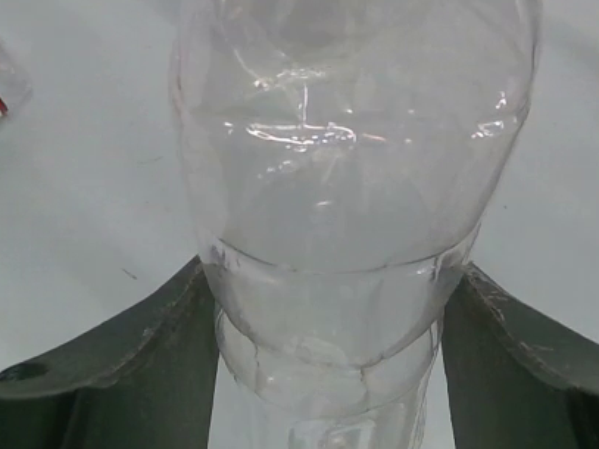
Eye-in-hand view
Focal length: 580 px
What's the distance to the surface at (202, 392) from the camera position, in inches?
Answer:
4.8 inches.
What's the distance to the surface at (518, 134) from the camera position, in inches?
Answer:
13.0 inches.
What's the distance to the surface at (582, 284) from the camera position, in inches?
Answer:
11.9 inches.
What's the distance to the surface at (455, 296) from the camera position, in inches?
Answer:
4.9 inches.
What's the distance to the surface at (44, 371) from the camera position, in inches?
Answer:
3.1 inches.
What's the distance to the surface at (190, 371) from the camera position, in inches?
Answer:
4.4 inches.
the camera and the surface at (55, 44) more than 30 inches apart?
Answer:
No.
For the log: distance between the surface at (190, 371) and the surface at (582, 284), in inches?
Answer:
10.1 inches.
